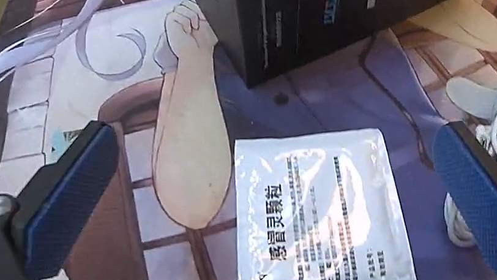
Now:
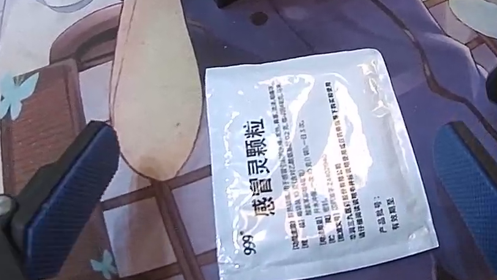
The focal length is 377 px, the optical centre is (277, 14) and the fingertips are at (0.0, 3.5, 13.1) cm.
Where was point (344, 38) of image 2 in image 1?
[352, 119]
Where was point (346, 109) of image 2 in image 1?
[351, 178]
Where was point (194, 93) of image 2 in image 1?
[225, 160]
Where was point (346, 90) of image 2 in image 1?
[351, 163]
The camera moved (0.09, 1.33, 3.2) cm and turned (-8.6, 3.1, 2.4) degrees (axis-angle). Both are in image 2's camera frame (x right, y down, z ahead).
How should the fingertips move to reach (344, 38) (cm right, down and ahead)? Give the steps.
Match in image 1: (352, 119)
Lens distortion: too large to triangulate
Depth ≈ 16.1 cm
Right of the camera = (x - centre x) × depth / focal length = (344 - 277) × 16.1 / 377 = 2.9 cm
Down from the camera = (y - centre y) × depth / focal length = (38 - 14) × 16.1 / 377 = 1.0 cm
From the fingertips = (right, down, depth) - fingertips = (2.9, 1.0, 16.1) - (0.0, 3.5, 13.1) = (2.9, -2.5, 3.0) cm
If I closed now, would that point be between the fingertips? no
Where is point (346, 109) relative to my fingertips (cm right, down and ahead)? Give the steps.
Match in image 1: (351, 178)
Lens distortion: too large to triangulate
Depth ≈ 13.5 cm
Right of the camera ≈ 2.6 cm
Down from the camera ≈ 3.5 cm
From the fingertips = (right, down, depth) - fingertips = (2.6, 3.5, 13.5) - (0.0, 3.5, 13.1) = (2.6, 0.0, 0.4) cm
If I closed now, would that point be between the fingertips? maybe
